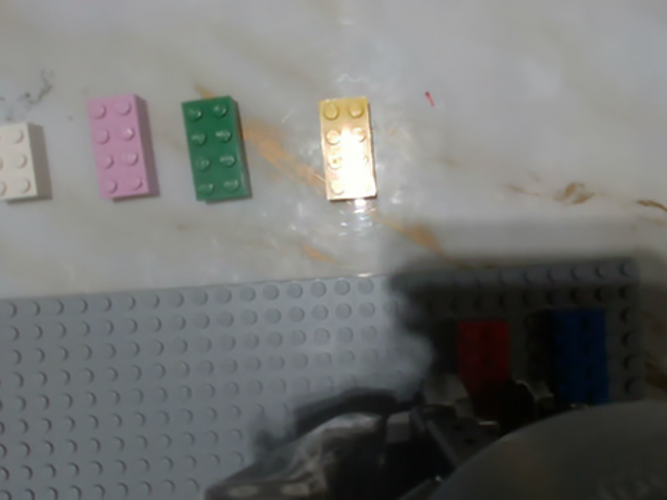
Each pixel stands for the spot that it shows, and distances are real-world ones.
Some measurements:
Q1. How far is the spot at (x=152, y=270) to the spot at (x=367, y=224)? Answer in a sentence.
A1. The actual distance between the spot at (x=152, y=270) and the spot at (x=367, y=224) is close to 7.5cm.

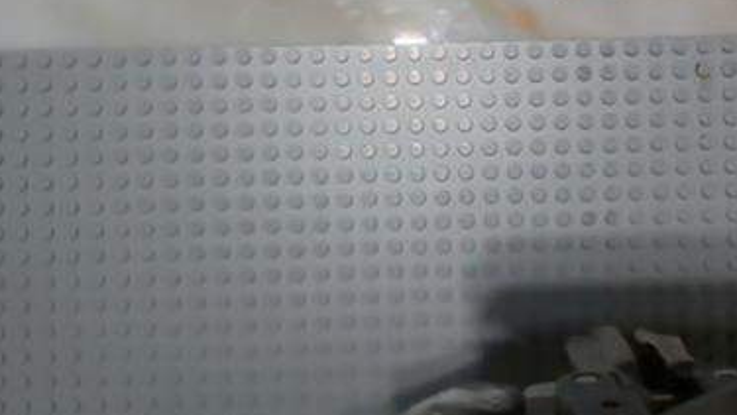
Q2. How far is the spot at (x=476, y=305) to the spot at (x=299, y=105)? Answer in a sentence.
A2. The actual distance between the spot at (x=476, y=305) and the spot at (x=299, y=105) is close to 8.7cm.

